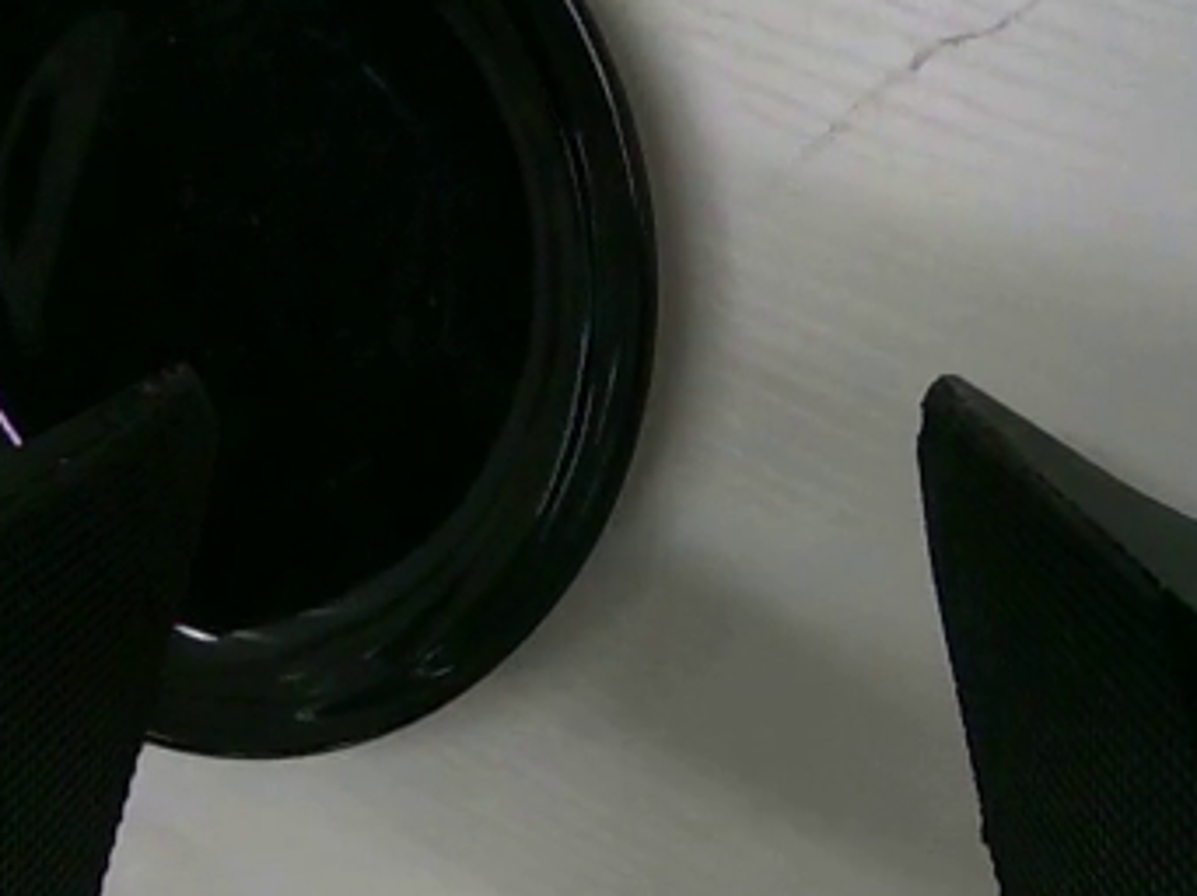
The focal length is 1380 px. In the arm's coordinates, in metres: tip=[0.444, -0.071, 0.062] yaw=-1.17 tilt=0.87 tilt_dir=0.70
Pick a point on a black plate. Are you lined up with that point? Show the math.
Black plate: pixel (225, 236)
Where the gripper would land if lowered straight down: (663, 360)
Offset right in the image ≈ -0.077 m
Offset up in the image ≈ 0.014 m
Image right, in the arm's axes = (cos(yaw), sin(yaw)) = (cos(-1.17), sin(-1.17)) = (0.390, -0.921)
Image up, in the arm's axes = (-sin(yaw), cos(yaw)) = (0.921, 0.390)
Move = offset right × image right + offset up × image up = -0.077 × (0.390, -0.921) + 0.014 × (0.921, 0.390) = (-0.017, 0.076) m
Goal = tip + move = (0.444, -0.071) + (-0.017, 0.076) = (0.427, 0.005) m
Length of the move = √((-0.017)² + 0.076²) = 0.078 m
Lined up (within 0.02 m)? 0.078 ≥ 0.02, so no
